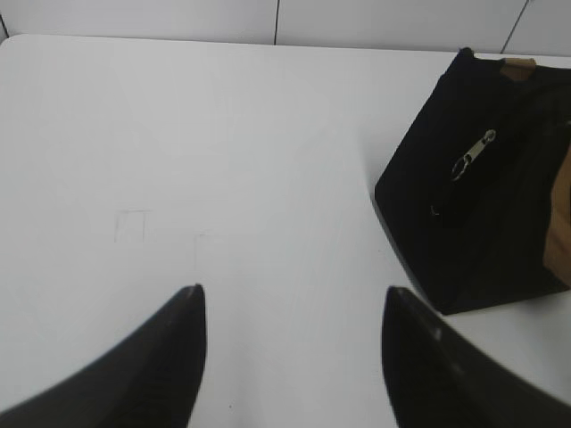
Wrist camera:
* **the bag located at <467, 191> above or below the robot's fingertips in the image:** Above.
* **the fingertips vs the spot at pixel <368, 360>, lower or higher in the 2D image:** Higher.
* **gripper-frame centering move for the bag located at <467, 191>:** 14 centimeters to the right and 5 centimeters down.
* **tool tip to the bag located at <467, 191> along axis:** 22 centimeters.
